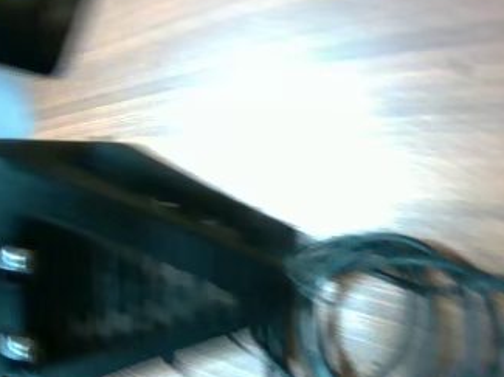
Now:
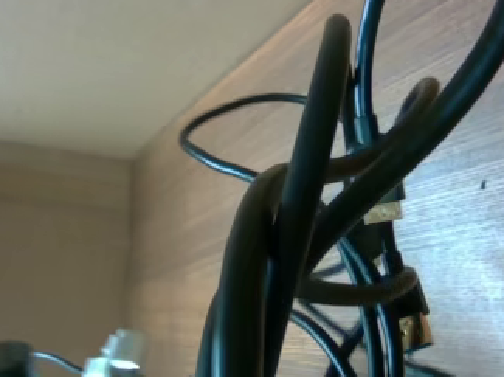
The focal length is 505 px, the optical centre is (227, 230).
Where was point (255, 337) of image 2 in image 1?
on the gripper
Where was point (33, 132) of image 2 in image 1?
out of view
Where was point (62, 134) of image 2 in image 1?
out of view
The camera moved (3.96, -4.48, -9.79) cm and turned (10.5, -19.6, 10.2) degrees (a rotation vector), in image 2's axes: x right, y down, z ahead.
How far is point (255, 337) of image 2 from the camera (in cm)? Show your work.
Same point in image 1: it moves with the camera, so can't triangulate
Depth ≈ 7.4 cm
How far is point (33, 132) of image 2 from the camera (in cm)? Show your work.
Same point in image 1: out of view, so can't triangulate
Depth ≈ 93.8 cm
